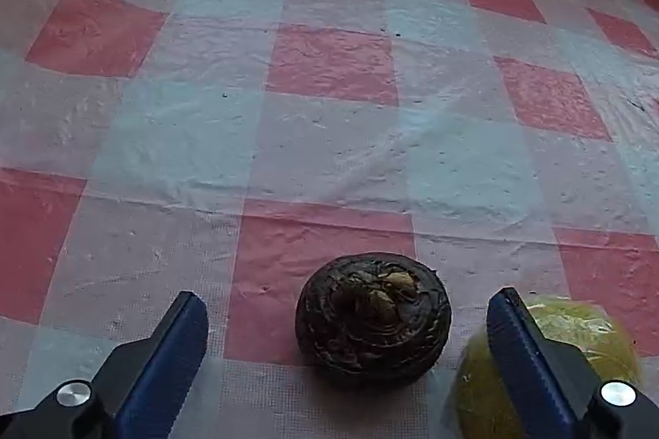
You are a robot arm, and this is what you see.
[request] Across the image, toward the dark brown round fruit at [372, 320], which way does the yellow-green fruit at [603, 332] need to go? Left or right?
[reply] left
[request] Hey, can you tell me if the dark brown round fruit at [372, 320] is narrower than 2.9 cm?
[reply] No.
